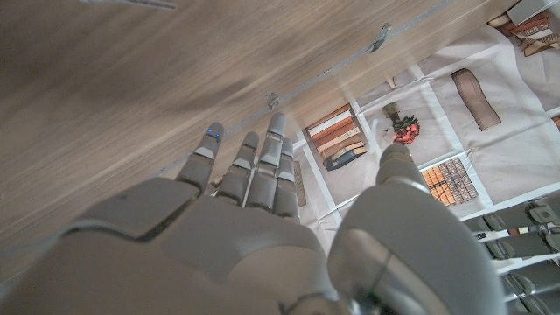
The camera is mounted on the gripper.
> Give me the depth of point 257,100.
25.0 centimetres.
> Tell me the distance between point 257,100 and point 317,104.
18.8 centimetres.
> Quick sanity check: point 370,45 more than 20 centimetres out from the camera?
Yes.
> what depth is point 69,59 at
10.0 centimetres.
